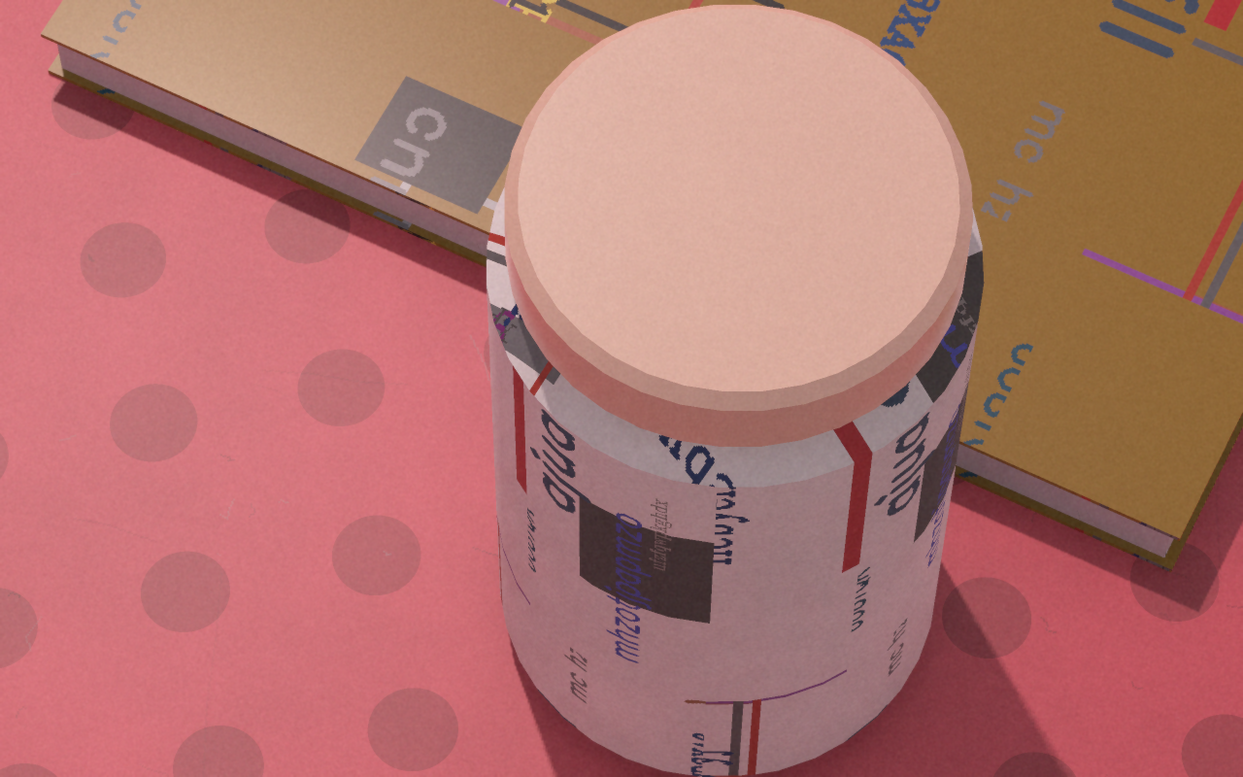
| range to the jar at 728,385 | 24.8 in. |
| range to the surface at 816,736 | 28.9 in. |
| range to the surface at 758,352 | 24.9 in. |
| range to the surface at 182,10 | 31.4 in. |
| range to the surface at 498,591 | 30.0 in. |
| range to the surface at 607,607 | 27.3 in. |
